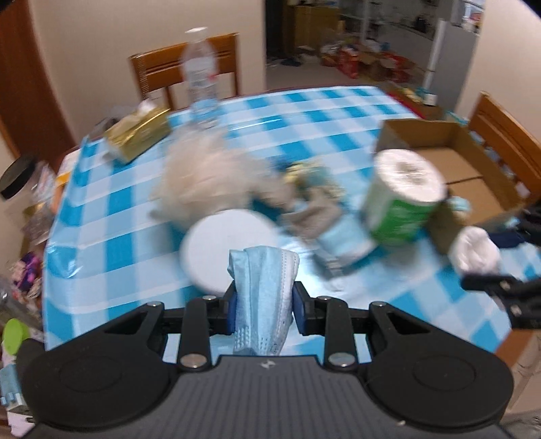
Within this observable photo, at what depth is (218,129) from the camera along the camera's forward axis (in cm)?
30.6

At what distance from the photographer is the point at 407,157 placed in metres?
0.303

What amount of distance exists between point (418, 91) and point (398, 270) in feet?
6.803

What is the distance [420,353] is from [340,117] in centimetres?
60.1

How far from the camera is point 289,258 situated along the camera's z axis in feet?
0.477

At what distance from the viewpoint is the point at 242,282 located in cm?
13.8

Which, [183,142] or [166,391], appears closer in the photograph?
[166,391]

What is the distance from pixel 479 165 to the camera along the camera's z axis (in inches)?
16.06

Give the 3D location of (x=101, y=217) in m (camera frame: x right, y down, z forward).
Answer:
(-0.290, -0.016, 0.372)

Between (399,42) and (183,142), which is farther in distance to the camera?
(399,42)

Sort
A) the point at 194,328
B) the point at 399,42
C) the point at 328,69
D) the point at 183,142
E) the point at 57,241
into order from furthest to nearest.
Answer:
the point at 399,42 → the point at 328,69 → the point at 57,241 → the point at 183,142 → the point at 194,328

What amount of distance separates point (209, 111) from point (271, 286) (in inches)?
18.49

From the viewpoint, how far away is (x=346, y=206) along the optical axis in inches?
14.77

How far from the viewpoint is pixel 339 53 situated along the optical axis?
274.2 cm

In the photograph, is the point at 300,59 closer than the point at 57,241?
No

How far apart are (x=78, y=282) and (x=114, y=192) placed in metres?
0.186

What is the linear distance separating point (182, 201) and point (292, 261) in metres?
0.185

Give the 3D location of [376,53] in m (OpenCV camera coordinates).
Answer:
(1.484, -2.377, 2.613)

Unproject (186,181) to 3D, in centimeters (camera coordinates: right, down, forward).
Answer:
(-9.3, -5.1, 27.3)

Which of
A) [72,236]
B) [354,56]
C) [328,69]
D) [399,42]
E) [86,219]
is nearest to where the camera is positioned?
[72,236]

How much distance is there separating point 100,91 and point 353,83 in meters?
2.729

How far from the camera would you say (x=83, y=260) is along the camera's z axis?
31.9 centimetres

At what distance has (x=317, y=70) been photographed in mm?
2845
